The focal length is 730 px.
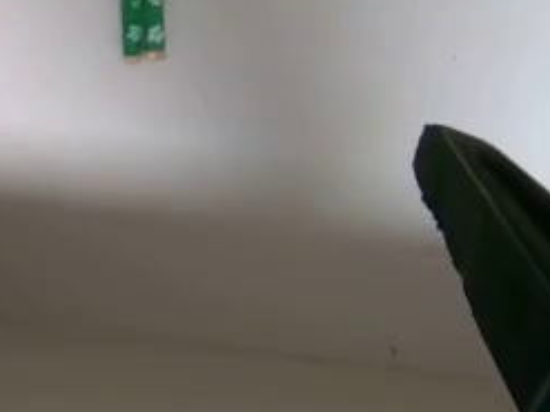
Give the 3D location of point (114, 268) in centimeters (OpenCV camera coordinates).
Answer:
(-6.3, 2.5, 28.2)

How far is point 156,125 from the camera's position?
0.850ft

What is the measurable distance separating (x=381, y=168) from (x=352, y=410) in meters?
0.09

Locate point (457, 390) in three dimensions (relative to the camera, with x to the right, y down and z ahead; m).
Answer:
(0.066, 0.070, 0.306)

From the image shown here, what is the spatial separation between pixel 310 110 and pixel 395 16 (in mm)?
41

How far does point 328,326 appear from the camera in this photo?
0.985 ft

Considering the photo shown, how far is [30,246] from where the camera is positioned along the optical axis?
0.895 ft

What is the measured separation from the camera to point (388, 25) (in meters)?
0.25

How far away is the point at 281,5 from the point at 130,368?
140 mm

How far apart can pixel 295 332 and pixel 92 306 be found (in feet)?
0.26

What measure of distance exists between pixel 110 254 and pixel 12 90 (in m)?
0.07

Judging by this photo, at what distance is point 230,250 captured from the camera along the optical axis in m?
0.28

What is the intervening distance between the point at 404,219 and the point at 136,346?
0.361ft

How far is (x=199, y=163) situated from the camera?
0.27 m

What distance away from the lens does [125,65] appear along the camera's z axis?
0.25m

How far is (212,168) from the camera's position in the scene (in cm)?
26.9

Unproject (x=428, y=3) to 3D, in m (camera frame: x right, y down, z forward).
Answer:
(0.048, -0.066, 0.249)

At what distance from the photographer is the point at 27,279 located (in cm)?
27.8
